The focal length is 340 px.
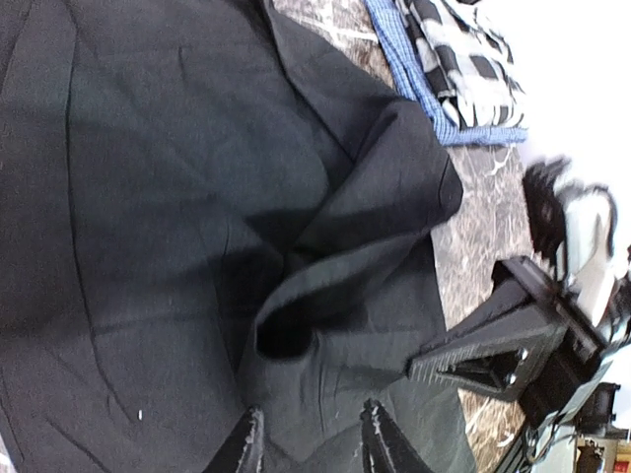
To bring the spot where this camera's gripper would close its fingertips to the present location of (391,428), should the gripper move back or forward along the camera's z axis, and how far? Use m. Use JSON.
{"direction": "back", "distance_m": 0.020}

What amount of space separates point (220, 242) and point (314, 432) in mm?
144

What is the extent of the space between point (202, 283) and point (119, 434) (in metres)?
0.099

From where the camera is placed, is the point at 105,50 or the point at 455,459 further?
the point at 455,459

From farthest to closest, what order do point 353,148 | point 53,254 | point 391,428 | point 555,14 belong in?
1. point 555,14
2. point 353,148
3. point 53,254
4. point 391,428

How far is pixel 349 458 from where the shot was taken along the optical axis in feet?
0.720

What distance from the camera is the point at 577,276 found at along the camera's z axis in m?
0.148

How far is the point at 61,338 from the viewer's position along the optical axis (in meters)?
0.132

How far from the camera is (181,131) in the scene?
199mm

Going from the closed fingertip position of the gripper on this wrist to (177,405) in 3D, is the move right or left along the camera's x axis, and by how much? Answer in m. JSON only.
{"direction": "left", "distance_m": 0.075}

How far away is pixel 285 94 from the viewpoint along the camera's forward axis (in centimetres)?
24.1

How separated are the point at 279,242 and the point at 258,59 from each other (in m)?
0.142

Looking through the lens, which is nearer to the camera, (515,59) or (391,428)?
(391,428)

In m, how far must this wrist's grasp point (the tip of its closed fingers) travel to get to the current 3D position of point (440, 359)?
0.099

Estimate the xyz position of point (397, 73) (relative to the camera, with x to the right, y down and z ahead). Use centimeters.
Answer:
(9.9, -17.8, 32.9)

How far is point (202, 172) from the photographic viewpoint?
0.200m

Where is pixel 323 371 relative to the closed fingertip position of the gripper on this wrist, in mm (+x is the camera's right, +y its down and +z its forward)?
(9, 38, 129)

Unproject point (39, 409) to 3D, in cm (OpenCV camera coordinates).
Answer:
(-13.6, 8.8, 11.9)

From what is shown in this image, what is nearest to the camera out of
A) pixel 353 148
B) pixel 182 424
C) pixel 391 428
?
pixel 391 428

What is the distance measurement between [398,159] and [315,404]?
188 mm

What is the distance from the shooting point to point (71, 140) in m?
0.148

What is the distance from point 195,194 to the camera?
0.620ft

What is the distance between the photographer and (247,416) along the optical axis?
8.1 centimetres

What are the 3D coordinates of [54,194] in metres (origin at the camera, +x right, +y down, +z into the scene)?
(-0.131, -0.022, 0.141)

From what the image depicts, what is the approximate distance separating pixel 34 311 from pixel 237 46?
0.730ft

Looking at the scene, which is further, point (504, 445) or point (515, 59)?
point (515, 59)

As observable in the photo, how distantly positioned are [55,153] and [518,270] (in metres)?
0.276
